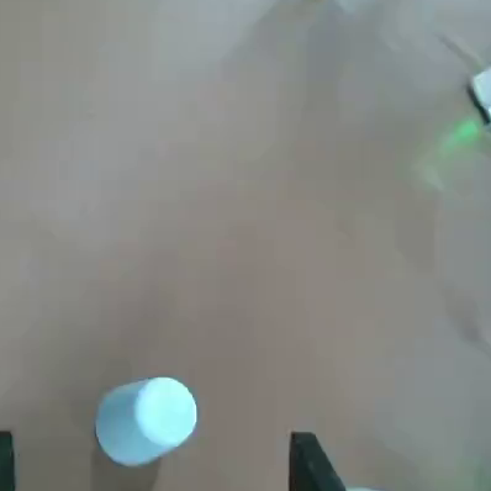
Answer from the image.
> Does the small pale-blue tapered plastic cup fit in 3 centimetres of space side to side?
no
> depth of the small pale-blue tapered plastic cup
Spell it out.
thirty-nine centimetres
